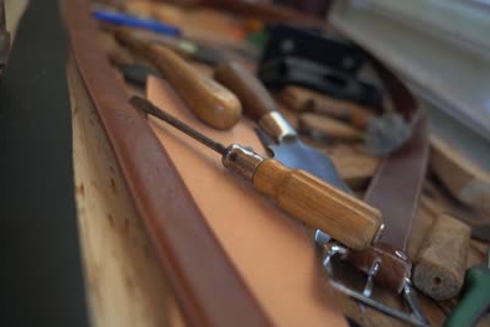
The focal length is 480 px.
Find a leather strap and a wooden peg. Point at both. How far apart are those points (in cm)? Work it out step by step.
Leather strap: pixel (396, 208), depth ~ 33.9 cm
Wooden peg: pixel (442, 259), depth ~ 27.5 cm
Difference in the image plane ~ 2.6 cm
Depth difference = 33.9 - 27.5 = 6.4 cm
Total distance = sqrt(difference in the image plane**2 + depth difference**2) = sqrt(2.6**2 + 6.4**2) = 6.9 cm
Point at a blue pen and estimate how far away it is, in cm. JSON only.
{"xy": [135, 22], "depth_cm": 57.7}
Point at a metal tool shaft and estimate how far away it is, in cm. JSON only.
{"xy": [177, 124], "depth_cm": 31.6}
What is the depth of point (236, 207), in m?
0.282
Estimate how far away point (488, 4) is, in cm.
56.6
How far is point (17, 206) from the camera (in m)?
0.248
